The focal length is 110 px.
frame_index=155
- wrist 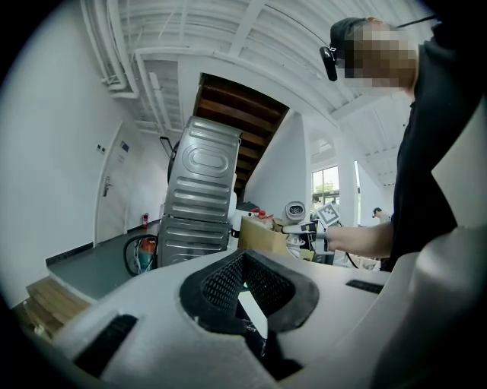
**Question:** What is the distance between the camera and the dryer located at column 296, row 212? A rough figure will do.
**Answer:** 0.33 meters

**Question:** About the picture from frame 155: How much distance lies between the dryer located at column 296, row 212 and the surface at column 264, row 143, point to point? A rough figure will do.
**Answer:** 1.80 meters

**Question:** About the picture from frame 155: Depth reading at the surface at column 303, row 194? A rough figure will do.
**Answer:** 1.19 meters

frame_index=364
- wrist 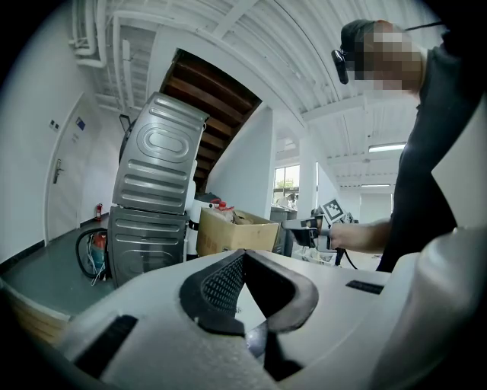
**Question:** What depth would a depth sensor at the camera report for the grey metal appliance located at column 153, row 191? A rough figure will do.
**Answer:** 0.62 meters

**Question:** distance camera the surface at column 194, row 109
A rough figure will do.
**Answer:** 0.77 meters

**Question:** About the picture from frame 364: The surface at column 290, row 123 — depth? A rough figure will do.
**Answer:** 1.60 meters

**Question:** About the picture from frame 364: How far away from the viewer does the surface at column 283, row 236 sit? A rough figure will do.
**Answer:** 1.70 meters

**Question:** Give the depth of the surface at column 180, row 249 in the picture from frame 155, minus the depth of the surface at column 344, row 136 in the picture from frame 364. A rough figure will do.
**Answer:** -1.11 meters

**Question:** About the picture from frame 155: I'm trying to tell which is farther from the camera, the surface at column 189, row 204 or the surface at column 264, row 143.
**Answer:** The surface at column 264, row 143

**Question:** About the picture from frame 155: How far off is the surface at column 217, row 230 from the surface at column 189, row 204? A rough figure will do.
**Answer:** 0.28 meters

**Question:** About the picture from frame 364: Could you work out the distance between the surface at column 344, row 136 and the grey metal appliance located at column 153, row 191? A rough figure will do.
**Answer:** 3.20 meters

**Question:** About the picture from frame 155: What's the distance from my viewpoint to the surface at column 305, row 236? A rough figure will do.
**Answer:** 0.34 meters

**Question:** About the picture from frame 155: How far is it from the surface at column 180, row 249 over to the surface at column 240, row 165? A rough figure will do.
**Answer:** 1.77 meters

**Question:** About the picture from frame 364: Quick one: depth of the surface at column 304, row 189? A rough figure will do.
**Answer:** 1.76 meters

